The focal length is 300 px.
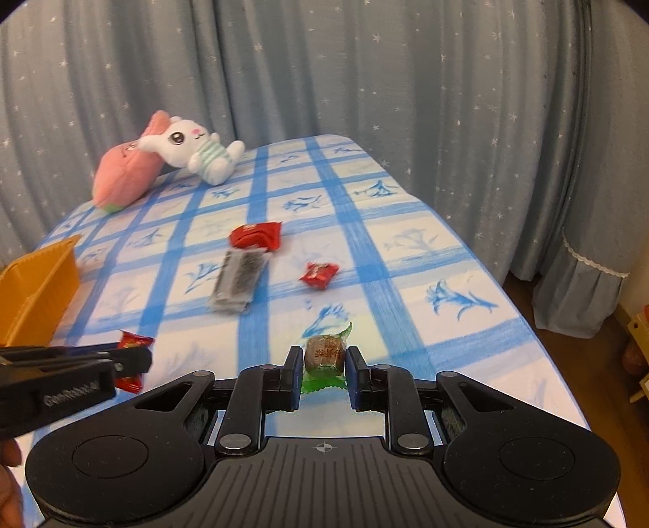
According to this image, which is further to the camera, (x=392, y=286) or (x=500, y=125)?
(x=500, y=125)

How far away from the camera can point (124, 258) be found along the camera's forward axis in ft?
1.216

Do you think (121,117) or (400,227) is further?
(121,117)

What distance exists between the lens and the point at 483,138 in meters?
0.816

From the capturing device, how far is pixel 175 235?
39.3cm

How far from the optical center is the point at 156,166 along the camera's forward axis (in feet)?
1.697

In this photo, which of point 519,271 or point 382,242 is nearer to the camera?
point 382,242

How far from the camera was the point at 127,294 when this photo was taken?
31.0 cm

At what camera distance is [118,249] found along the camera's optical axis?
39.2cm

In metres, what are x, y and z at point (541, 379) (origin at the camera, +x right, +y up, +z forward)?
(0.160, -0.072, 0.172)

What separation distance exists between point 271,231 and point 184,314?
0.428 ft

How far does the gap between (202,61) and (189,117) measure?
0.149 metres

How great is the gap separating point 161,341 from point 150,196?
441 mm

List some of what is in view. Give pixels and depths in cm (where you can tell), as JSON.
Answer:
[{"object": "red packet", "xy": [255, 235], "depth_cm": 32.4}, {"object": "green-wrapped candy", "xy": [324, 355], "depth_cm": 13.4}, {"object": "white plush rabbit", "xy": [194, 150], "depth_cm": 46.9}, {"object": "grey clear-wrapped bar", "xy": [239, 280]}, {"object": "red-wrapped candy", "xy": [132, 341]}, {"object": "small red candy", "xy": [319, 275], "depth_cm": 27.1}]

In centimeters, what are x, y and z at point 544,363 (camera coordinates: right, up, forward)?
(16.9, -6.3, 18.0)

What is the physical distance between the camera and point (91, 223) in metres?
0.516

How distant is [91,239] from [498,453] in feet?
2.067

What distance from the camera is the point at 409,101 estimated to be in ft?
2.280
